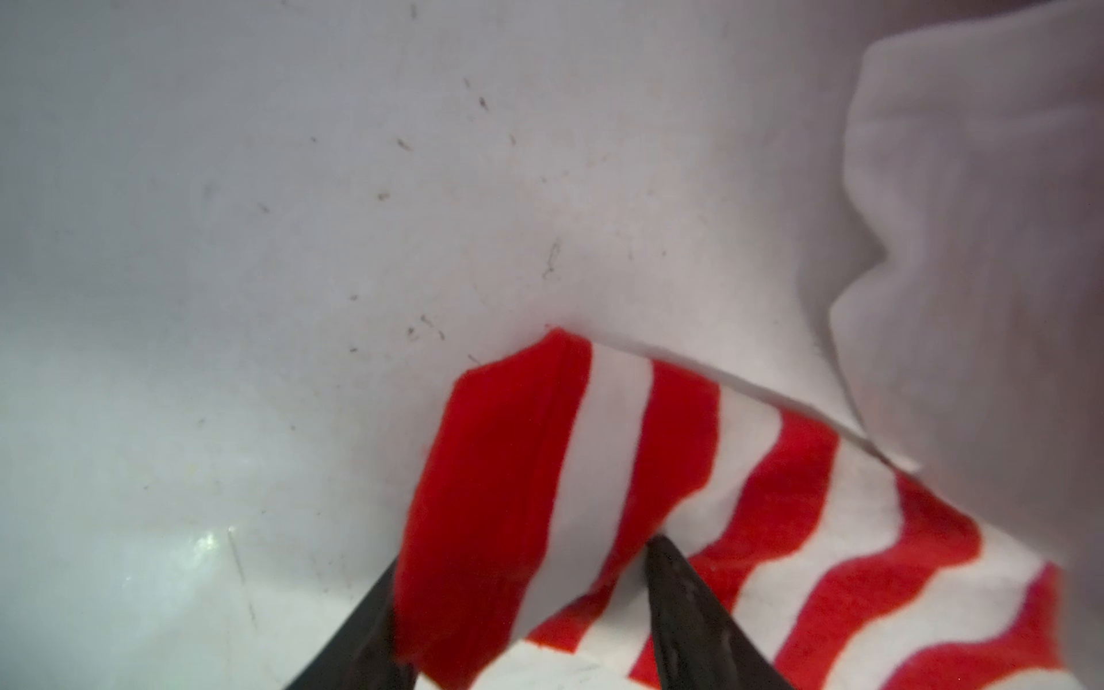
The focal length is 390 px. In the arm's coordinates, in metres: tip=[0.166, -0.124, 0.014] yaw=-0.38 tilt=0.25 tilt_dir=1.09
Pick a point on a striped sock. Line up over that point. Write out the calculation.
Striped sock: pixel (597, 466)
Spot straight below the gripper: (543, 559)
Offset right in the picture ~ 0.010 m
Offset up in the picture ~ 0.028 m
Picture right, in the arm's axes = (cos(yaw), sin(yaw)) = (cos(-0.38), sin(-0.38)) = (0.929, -0.371)
Picture up, in the arm's axes = (-sin(yaw), cos(yaw)) = (0.371, 0.929)
Move = offset right * picture right + offset up * picture up = 0.010 * (0.929, -0.371) + 0.028 * (0.371, 0.929) = (0.020, 0.022) m
Goal = tip + move = (0.166, -0.124) + (0.020, 0.022) = (0.186, -0.102) m
Length of the move = sqrt(0.020**2 + 0.022**2) = 0.030 m
Lined up before moving (within 0.02 m)? 0.030 >= 0.02, so no
